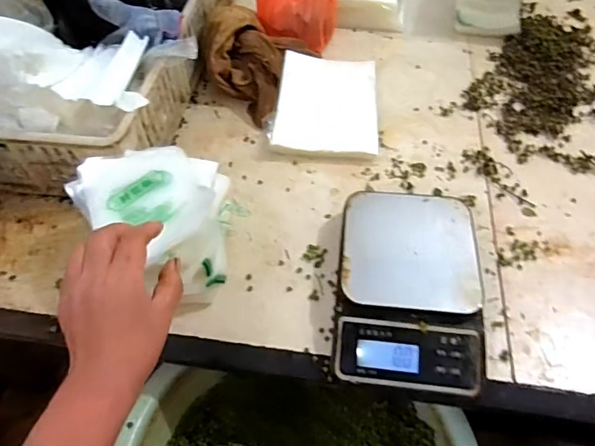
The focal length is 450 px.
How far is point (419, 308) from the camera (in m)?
0.473
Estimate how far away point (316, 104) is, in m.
0.691
